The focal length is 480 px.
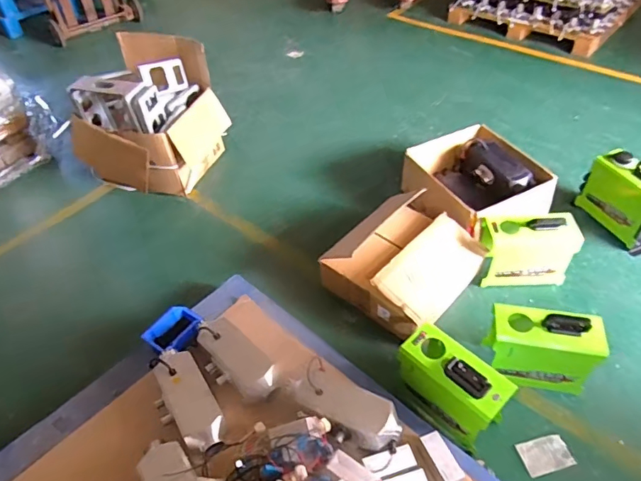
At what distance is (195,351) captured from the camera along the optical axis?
1.493 metres

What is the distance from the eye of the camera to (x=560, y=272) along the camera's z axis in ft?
5.757

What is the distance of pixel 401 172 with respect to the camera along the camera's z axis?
2.062m

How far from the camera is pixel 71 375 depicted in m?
1.653

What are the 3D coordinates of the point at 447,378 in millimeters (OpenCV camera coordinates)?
(344, 373, 1299)

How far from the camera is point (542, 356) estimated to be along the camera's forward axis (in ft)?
4.701

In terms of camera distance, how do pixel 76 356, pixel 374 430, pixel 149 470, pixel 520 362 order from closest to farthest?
pixel 149 470
pixel 374 430
pixel 520 362
pixel 76 356

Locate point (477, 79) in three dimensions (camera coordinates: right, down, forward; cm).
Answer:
(80.9, -82.8, 247.8)

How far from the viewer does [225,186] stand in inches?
92.76

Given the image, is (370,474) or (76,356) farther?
(76,356)

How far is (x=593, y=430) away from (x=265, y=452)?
0.978 metres

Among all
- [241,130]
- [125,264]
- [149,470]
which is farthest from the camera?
[241,130]

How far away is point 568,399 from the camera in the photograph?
1483mm

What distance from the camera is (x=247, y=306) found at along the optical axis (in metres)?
1.499

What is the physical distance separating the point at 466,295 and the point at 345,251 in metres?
0.523

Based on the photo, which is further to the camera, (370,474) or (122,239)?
(122,239)

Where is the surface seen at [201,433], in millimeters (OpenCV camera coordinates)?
(-317, 514, 1284)

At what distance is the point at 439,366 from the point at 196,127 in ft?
5.025

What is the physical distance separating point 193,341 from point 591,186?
167.4cm

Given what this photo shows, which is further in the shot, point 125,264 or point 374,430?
point 125,264

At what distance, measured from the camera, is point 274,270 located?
189.1 cm

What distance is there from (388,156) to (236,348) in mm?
1047

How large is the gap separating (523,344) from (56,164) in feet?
7.980
